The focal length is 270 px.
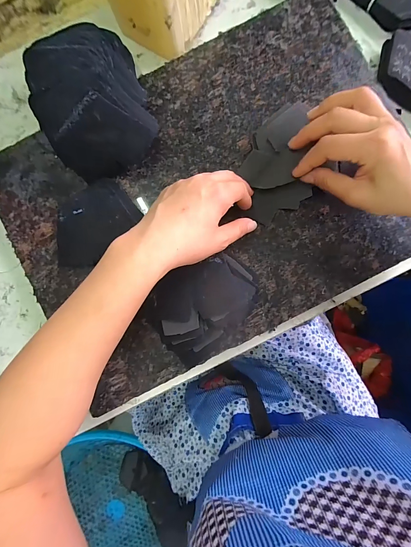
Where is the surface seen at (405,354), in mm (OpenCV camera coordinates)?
(572, 231, 762)

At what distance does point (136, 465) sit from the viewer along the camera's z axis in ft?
2.42

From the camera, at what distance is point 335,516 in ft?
0.64

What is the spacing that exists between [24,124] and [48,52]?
0.15 m

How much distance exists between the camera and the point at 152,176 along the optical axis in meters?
0.33

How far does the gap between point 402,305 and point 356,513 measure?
26.46 inches

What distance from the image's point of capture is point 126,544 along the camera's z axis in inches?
30.40

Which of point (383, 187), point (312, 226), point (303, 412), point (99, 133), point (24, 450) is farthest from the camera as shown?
point (303, 412)

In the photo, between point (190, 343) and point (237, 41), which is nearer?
point (190, 343)

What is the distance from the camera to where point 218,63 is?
0.34 m

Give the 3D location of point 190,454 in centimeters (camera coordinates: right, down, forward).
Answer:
(-2.2, 26.4, 38.8)

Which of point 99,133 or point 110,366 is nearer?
point 99,133

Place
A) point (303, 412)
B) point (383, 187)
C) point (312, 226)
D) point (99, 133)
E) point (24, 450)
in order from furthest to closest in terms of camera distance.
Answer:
point (303, 412) > point (312, 226) > point (99, 133) > point (383, 187) > point (24, 450)

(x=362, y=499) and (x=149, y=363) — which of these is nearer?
(x=362, y=499)

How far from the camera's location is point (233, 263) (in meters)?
0.31

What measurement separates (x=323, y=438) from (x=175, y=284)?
0.25 m

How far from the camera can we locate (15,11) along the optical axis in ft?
1.18

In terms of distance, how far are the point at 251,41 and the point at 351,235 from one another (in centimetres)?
27.4

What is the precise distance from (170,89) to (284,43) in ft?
0.51

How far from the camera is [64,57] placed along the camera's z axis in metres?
0.25

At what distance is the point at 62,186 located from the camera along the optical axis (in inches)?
13.26

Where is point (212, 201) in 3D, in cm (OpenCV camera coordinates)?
(0.7, -6.3, 23.5)

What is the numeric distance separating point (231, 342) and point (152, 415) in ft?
0.89
